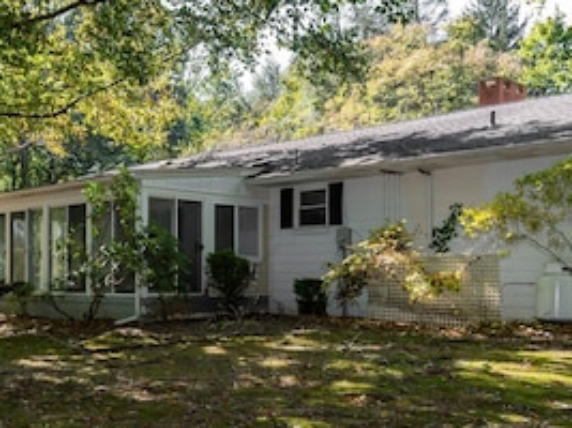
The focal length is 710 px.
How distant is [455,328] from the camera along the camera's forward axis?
12578 mm

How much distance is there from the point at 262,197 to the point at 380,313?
4.02 m

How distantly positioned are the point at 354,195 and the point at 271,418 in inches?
400

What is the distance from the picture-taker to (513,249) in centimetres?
1348

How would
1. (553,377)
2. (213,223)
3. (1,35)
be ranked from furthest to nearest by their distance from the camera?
(213,223) → (1,35) → (553,377)

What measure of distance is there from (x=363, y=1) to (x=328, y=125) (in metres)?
23.5

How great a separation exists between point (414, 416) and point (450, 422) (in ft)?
1.09

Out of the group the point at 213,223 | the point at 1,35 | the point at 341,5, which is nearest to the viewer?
the point at 1,35

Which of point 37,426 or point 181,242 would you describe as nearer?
point 37,426

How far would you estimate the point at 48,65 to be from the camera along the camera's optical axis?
1531 cm

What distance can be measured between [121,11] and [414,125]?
854 centimetres

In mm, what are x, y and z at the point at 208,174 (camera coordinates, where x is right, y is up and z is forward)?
(-1728, 859, 15340)

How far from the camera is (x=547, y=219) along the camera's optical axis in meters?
12.2

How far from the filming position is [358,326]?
1301cm

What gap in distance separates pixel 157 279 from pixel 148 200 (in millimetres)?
2019

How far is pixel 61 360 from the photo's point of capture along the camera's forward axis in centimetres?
893

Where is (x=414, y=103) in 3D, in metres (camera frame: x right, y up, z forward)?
(5.69, 5.02, 33.43)

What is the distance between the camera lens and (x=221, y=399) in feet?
21.3

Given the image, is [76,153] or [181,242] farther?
[76,153]

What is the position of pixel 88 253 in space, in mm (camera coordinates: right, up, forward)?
(-3890, -779, 13475)

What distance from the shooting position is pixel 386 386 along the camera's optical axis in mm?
7172

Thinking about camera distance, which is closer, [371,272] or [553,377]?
[553,377]

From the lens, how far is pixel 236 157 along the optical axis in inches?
757
